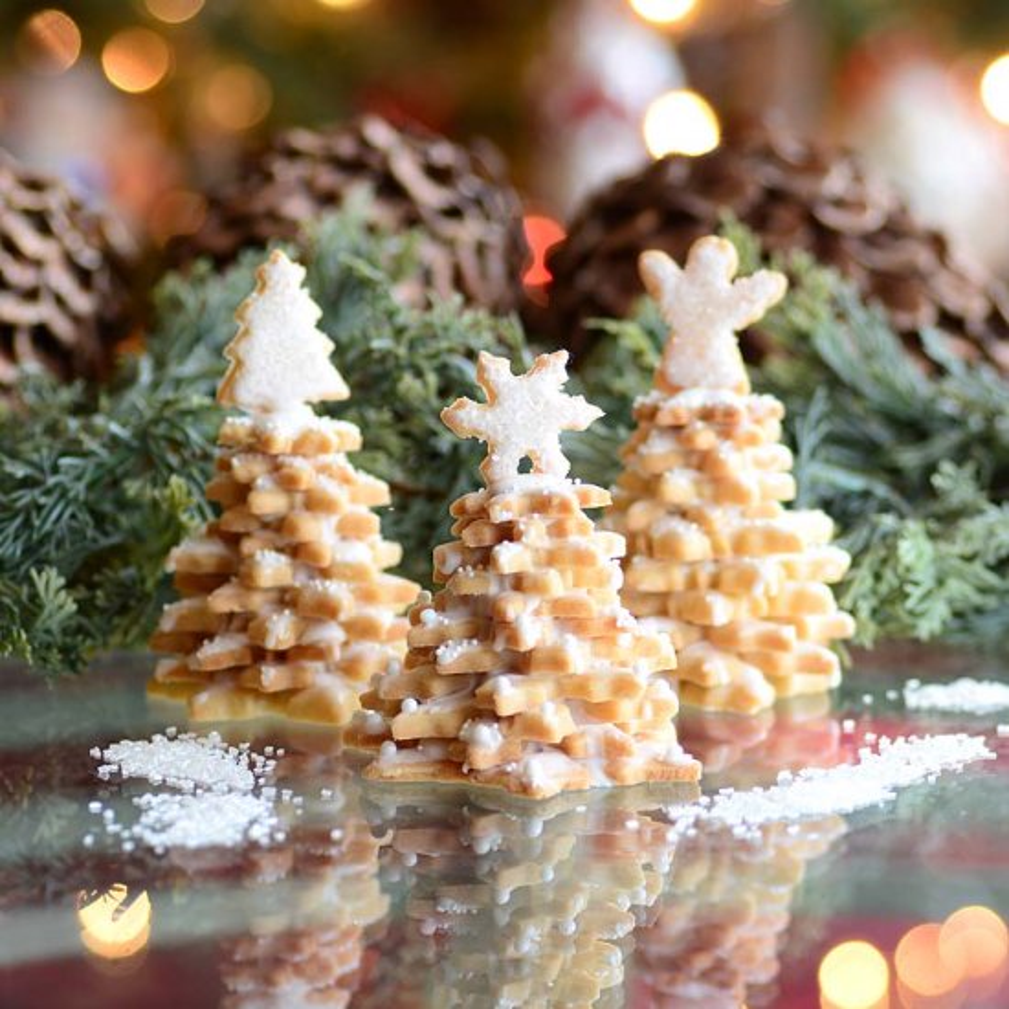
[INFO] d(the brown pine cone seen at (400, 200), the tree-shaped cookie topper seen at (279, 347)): 176 millimetres
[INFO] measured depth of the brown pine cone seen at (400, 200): 731 millimetres
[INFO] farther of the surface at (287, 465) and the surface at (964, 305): the surface at (964, 305)
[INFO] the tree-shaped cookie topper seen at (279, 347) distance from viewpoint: 563 millimetres
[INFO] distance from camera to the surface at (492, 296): 735 millimetres
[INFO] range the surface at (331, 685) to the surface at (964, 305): 227 millimetres
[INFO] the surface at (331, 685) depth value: 557 millimetres
